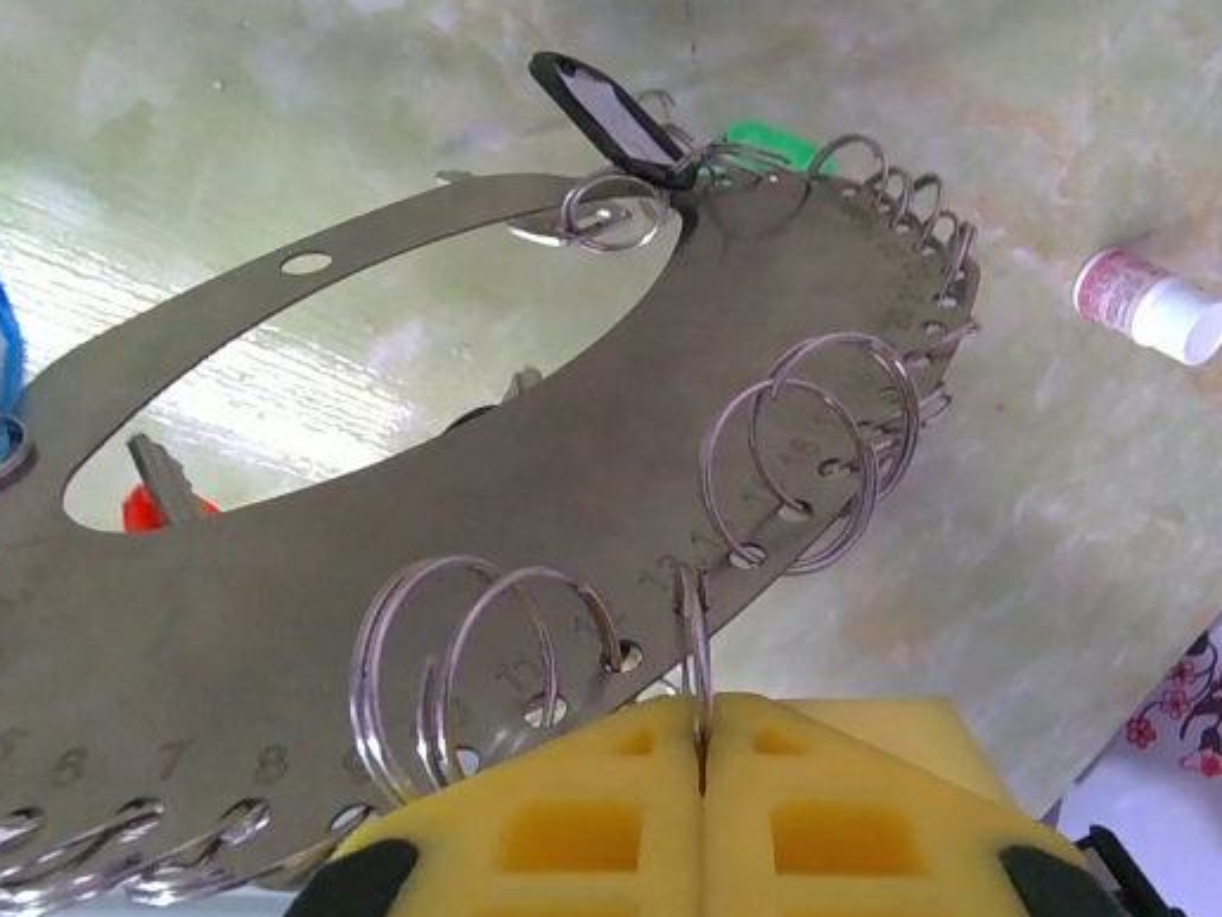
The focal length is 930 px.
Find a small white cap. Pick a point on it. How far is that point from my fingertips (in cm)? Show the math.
Where the fingertips would meet: pixel (702, 688), depth ~ 9.5 cm
Small white cap: pixel (1154, 304), depth ~ 33.8 cm
Ahead = object depth - fingertip depth = 33.8 - 9.5 = 24.3 cm
Right of the fingertips ~ 16.8 cm
Down from the fingertips ~ -6.4 cm
Straight-line distance = sqrt(ahead**2 + right**2 + down**2) = sqrt(24.3**2 + 16.8**2 + (-6.4)**2) = 30.2 cm
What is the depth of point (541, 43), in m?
0.22
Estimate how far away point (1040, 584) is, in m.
0.47
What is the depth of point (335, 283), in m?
0.23
